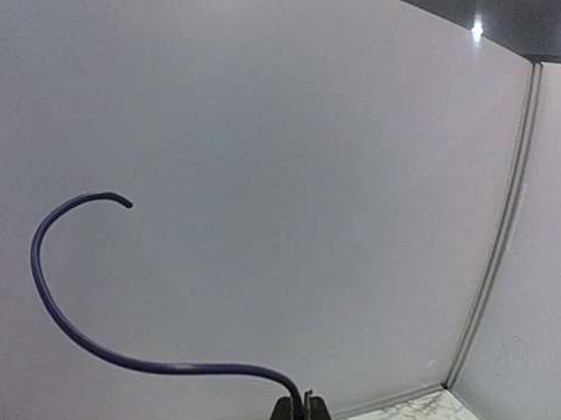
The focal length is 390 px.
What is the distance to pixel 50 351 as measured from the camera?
58.9cm

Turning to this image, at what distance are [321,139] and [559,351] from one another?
75.3 cm

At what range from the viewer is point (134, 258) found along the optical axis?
0.603 metres

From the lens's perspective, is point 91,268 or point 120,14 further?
point 91,268

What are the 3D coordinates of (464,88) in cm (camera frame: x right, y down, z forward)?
(39.2, -26.2, 74.0)

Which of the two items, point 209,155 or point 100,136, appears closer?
point 100,136

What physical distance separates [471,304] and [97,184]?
953 mm

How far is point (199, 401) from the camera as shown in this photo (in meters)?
0.731

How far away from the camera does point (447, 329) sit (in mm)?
952

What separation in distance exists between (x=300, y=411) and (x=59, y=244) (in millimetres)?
587

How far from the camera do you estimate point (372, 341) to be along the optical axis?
85.2 cm

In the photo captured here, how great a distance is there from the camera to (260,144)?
62.5cm

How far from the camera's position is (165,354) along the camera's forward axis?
67.2 cm

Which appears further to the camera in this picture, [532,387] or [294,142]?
[532,387]

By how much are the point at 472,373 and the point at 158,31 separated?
114.2 cm

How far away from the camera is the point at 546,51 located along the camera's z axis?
2.268 m

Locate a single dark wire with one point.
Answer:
(198, 368)

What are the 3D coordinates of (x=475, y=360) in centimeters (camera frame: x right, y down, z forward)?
(55.9, 43.7, 96.8)
